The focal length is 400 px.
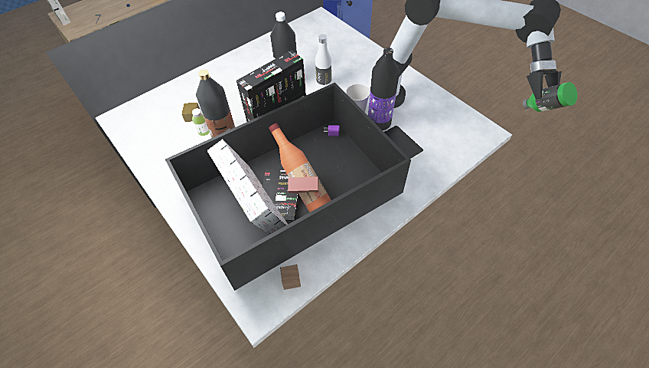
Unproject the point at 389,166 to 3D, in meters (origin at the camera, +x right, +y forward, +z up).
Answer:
(0.207, 1.272, 0.055)

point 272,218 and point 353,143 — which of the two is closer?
point 272,218

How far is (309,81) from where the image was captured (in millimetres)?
1615

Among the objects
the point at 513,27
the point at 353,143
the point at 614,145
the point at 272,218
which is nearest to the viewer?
the point at 272,218

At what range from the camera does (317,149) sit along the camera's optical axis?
4.621 feet

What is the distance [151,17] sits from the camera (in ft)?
4.665

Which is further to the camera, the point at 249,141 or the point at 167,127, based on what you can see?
the point at 167,127

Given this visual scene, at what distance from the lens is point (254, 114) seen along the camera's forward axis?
1.264 m

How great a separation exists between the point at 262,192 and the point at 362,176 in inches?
13.92

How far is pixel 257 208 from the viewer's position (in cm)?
106.0

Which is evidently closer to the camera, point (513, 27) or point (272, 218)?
point (272, 218)

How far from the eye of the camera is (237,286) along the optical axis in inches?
43.91

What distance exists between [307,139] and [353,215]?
36.8cm

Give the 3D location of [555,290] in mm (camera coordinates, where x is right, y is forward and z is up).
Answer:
(1011, 1760, -464)

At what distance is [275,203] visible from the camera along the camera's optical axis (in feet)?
4.102

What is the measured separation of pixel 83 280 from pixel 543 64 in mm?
2012

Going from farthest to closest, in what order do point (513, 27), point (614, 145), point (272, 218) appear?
1. point (614, 145)
2. point (513, 27)
3. point (272, 218)

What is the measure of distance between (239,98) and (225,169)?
513 millimetres

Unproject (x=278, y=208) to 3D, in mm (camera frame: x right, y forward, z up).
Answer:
(-141, 1240, -74)

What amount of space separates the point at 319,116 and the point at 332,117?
6.5 centimetres

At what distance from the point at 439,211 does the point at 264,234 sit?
42.73 inches

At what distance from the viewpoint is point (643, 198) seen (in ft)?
6.615

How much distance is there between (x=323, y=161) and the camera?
4.517 feet
